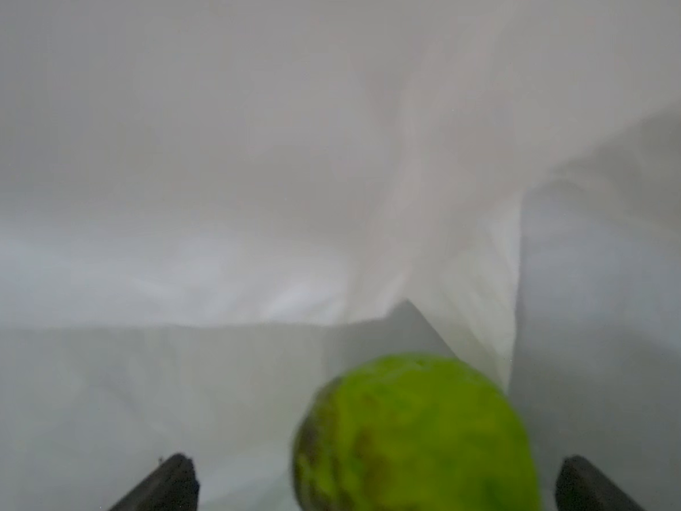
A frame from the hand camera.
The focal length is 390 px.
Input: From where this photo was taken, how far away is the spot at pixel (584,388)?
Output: 134 millimeters
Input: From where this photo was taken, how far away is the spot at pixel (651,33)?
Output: 196 millimeters
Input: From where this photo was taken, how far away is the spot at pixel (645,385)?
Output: 124 millimeters
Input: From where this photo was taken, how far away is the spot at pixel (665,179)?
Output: 151 millimeters
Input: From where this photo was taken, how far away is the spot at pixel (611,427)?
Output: 125 millimeters
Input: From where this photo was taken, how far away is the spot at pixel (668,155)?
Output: 156 millimeters
